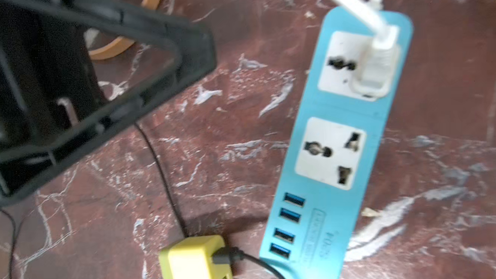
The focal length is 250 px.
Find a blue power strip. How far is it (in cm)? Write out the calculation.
Location: (315, 209)
Endpoints: (291, 134), (374, 159)
Size in the image = √((374 − 291)² + (159 − 134)²) = 87 px
Real size ≈ 4.9 cm
Distance = focal length × real size ÷ size in the image = 250 × 4.9 ÷ 87 = 14.1 cm
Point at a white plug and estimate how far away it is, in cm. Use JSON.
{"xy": [372, 79], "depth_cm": 13.6}
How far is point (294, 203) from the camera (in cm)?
15.7
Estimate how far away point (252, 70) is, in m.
0.198
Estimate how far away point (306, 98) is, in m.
0.155
